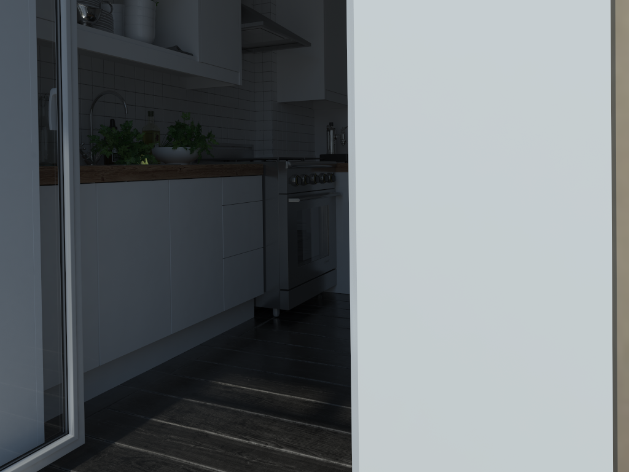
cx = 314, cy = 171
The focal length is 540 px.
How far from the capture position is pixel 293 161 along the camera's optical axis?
3.07 meters

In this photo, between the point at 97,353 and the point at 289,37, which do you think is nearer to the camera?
the point at 97,353

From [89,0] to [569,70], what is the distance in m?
2.29

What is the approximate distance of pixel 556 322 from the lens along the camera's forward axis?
0.39 metres

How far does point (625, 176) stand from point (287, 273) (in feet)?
9.22

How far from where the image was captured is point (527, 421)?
0.40 meters

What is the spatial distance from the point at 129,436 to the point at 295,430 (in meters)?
0.54

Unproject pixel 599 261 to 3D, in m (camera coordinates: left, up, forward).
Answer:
(-0.20, -0.06, 0.37)

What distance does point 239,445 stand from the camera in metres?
1.69

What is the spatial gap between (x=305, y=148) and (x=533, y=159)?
13.2 feet

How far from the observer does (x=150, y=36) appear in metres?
2.46

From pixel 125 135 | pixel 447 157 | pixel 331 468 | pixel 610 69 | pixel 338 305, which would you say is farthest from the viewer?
pixel 338 305

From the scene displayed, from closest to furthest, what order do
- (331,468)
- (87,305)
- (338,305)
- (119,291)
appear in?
(331,468)
(87,305)
(119,291)
(338,305)

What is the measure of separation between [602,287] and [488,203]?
9 cm

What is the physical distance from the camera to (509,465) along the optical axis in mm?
402

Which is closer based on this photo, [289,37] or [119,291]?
[119,291]

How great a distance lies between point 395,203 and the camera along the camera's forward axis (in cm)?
44

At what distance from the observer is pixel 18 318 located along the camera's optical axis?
10.2 meters

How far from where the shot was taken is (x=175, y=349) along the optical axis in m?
2.48

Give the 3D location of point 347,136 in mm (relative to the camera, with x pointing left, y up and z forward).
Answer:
(-270, 291, 4451)

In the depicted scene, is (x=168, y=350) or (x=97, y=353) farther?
(x=168, y=350)

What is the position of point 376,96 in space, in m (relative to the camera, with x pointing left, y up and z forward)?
(-0.05, 0.06, 0.44)

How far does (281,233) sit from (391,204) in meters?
2.63
